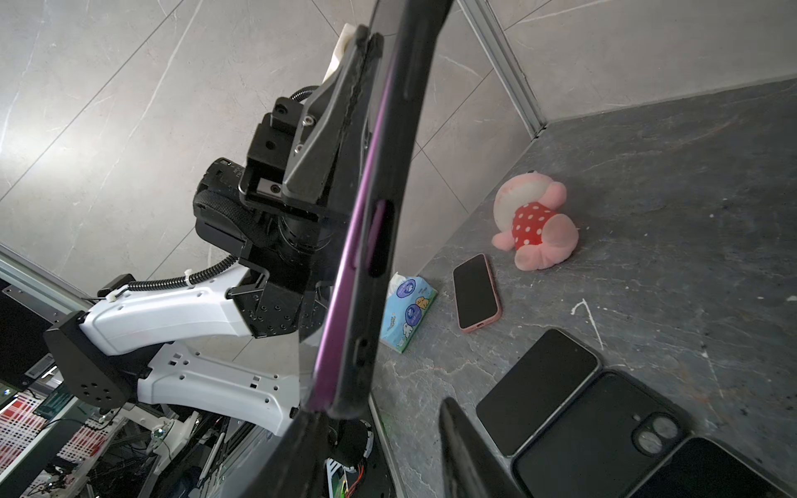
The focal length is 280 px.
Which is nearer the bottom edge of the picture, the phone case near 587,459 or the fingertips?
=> the phone case near 587,459
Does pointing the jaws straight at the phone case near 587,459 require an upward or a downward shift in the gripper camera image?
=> down
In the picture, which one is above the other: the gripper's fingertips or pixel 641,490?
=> the gripper's fingertips
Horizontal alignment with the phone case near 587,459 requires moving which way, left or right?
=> right
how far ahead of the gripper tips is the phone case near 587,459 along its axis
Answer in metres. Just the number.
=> 0.092
